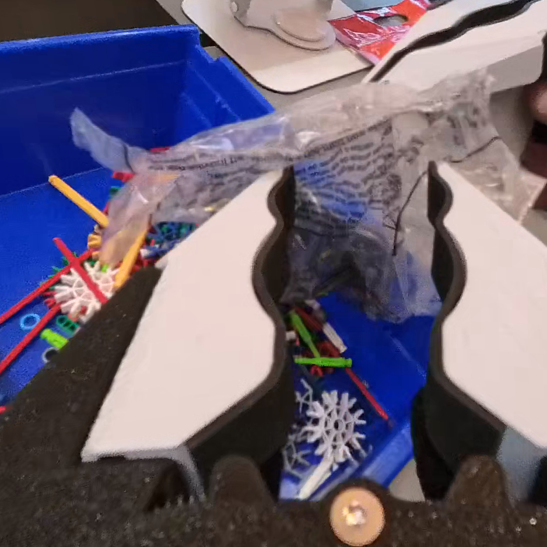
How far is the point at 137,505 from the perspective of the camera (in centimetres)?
6.4

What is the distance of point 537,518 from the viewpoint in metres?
0.050

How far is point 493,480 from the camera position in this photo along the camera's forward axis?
0.057 meters

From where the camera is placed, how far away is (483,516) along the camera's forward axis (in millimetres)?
51

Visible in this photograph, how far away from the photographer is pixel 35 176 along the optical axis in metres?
0.339

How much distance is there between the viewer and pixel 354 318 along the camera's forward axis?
0.981ft

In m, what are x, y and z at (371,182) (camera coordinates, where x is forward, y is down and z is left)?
(0.138, -0.028, -0.030)

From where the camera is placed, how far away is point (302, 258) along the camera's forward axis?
0.523ft

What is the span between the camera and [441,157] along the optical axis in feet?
0.460

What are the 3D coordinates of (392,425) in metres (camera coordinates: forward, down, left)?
(0.296, 0.094, -0.076)

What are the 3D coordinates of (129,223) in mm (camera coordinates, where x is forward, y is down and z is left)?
(167, -18, 45)

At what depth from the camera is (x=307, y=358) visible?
0.303m
